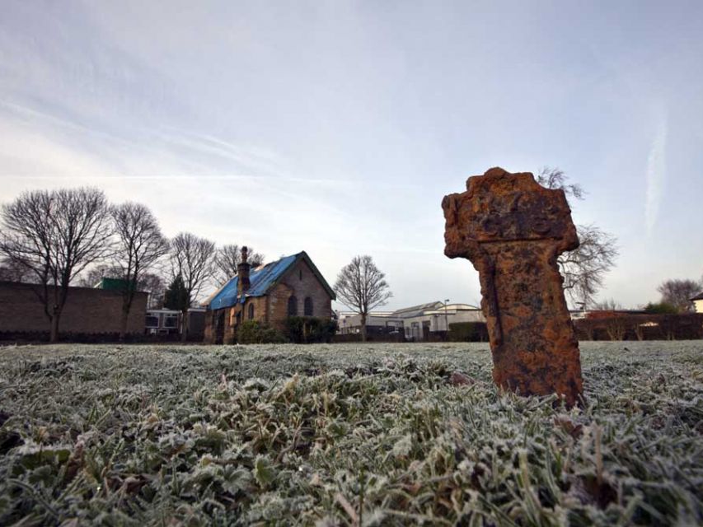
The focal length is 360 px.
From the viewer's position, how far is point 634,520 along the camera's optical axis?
108 cm

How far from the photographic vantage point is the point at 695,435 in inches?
69.8

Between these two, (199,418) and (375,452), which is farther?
(199,418)

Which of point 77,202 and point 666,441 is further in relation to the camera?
point 77,202

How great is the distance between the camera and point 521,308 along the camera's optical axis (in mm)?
3059

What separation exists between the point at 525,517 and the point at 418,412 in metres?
1.01

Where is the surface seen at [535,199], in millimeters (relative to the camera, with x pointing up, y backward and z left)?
(565, -3219, -1639)

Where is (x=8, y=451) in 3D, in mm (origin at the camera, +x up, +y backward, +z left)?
(-1061, -2072, 1926)

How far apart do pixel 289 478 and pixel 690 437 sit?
6.29 ft

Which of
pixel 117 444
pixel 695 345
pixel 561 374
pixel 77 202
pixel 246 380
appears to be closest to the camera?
pixel 117 444

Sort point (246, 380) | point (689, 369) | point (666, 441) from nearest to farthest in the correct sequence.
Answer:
point (666, 441) → point (246, 380) → point (689, 369)

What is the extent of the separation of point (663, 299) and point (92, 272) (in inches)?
2928

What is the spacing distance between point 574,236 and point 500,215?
2.10ft

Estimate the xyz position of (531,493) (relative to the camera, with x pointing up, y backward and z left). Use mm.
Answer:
(-750, -1174, -585)

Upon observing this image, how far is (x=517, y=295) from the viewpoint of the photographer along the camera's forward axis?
3.09 metres

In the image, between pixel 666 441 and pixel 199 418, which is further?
pixel 199 418

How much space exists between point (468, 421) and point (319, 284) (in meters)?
25.3

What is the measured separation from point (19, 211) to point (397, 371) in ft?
90.9

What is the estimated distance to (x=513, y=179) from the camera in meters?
3.38

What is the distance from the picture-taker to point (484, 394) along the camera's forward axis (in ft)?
8.57

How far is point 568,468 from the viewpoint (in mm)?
1313

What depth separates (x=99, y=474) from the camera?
6.26ft

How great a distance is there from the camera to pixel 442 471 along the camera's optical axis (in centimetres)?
155
